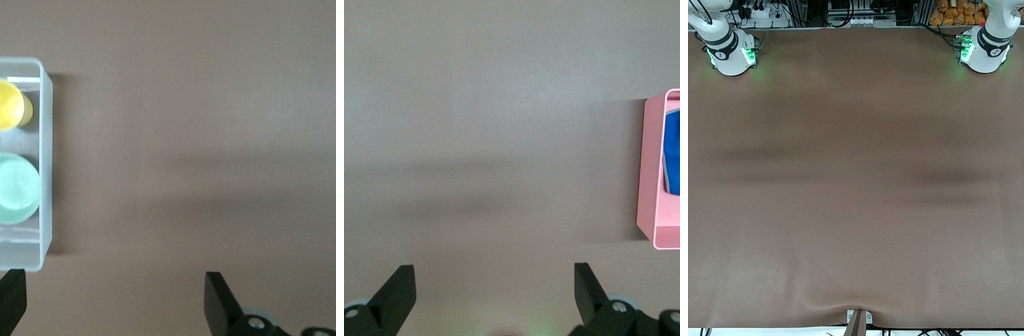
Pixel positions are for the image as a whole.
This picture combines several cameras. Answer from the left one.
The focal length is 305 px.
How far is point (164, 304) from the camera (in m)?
0.587
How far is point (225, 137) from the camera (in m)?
0.557
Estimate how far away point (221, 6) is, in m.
0.534
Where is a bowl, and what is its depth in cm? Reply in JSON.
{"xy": [5, 188], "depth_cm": 55.1}
